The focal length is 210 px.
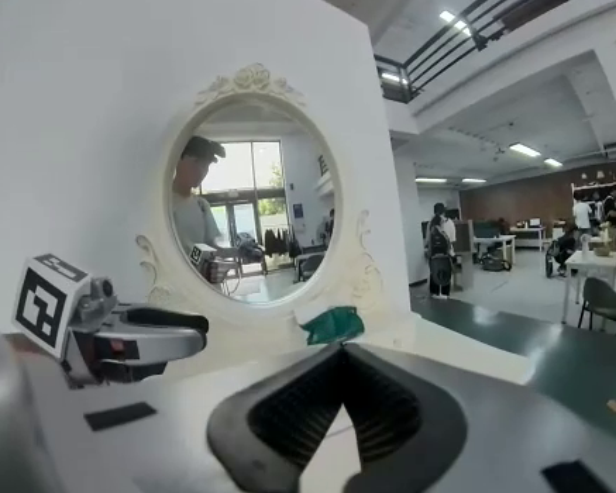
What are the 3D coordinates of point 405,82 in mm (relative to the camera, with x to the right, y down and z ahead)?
(1338, -2430, 2403)

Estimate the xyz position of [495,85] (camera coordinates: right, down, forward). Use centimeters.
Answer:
(171.2, -155.2, 121.2)

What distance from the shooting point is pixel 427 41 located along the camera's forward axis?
1821mm

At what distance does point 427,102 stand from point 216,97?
2668 millimetres

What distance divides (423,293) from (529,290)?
174.4 cm

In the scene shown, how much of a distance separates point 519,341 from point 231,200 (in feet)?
7.726

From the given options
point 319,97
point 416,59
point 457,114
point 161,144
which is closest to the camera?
point 161,144

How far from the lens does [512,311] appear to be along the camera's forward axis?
187.2 cm

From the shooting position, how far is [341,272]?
0.590 meters

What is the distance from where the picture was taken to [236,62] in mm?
489

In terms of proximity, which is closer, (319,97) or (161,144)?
(161,144)

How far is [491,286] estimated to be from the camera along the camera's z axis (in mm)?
2798

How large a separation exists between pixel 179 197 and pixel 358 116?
580 mm

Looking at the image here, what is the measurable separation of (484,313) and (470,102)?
2460 millimetres

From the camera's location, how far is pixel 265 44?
20.13 inches

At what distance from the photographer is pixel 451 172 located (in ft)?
12.478

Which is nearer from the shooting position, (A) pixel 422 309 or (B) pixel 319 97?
(B) pixel 319 97

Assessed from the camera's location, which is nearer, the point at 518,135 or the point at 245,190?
the point at 245,190

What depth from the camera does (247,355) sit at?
0.514 meters

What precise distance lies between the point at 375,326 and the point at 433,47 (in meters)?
3.542

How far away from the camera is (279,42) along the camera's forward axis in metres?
0.524

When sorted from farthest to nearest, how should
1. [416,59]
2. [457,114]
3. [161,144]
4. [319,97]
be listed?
1. [416,59]
2. [457,114]
3. [319,97]
4. [161,144]

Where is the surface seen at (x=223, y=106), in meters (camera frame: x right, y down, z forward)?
(-0.237, -0.365, 0.498)
